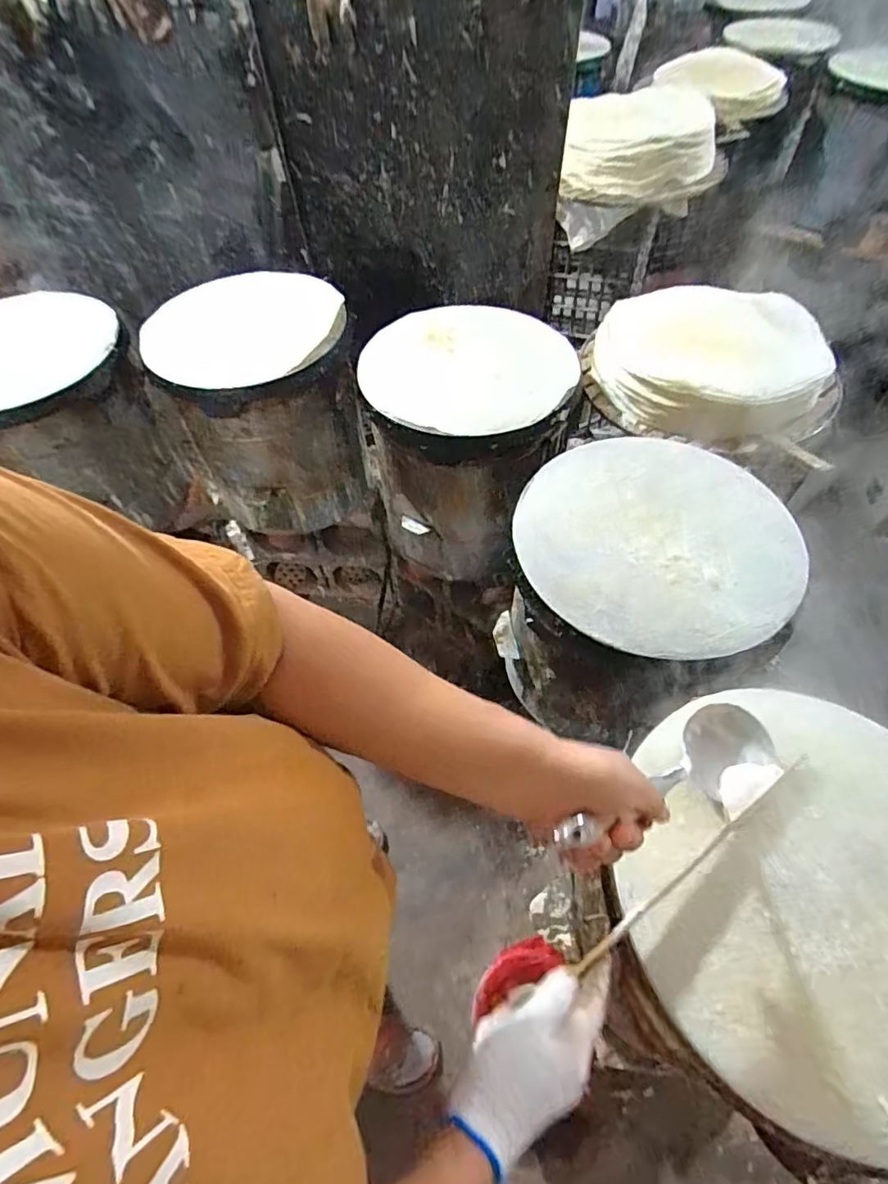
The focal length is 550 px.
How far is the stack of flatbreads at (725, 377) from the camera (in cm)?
84.5
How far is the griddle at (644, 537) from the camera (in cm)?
67.7
